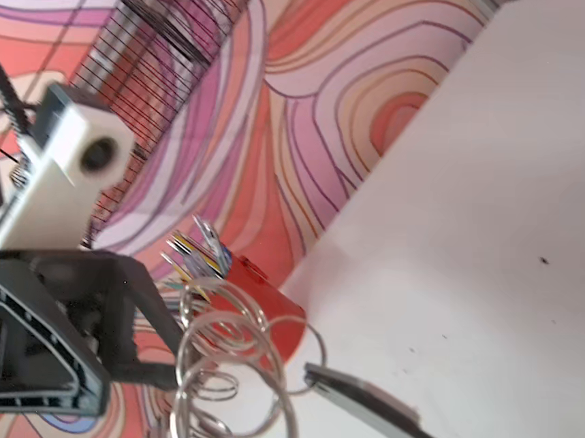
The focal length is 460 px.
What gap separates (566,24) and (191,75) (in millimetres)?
404

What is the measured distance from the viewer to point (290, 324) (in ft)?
1.796

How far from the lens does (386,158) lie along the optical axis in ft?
2.204

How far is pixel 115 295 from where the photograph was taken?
23.9 cm

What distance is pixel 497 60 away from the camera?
2.032 feet

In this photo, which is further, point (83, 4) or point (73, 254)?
point (83, 4)

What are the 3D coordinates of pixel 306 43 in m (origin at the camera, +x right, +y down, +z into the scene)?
(0.009, -0.225, 0.669)

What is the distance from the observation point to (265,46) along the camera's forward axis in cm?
65.2

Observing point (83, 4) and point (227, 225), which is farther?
point (227, 225)

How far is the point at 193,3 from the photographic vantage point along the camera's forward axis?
23.44 inches

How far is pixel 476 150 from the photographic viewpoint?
54.2cm

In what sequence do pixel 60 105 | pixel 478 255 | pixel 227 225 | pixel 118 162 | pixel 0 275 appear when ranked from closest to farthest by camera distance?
pixel 0 275, pixel 60 105, pixel 118 162, pixel 478 255, pixel 227 225

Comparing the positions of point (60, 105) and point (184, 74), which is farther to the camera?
point (184, 74)

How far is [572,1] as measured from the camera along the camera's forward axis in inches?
22.87

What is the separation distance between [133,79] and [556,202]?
1.534 feet

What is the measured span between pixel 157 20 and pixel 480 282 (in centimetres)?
45.9

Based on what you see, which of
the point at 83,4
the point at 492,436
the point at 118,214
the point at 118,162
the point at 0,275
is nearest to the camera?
the point at 0,275

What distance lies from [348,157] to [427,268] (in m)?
0.275

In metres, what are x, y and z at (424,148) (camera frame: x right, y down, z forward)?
(0.146, -0.078, 0.620)

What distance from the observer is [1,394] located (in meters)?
0.182

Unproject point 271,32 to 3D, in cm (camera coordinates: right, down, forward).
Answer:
(-3.7, -23.8, 65.2)

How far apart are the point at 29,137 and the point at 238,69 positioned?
0.464 m

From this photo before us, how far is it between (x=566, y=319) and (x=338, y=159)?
1.321 feet
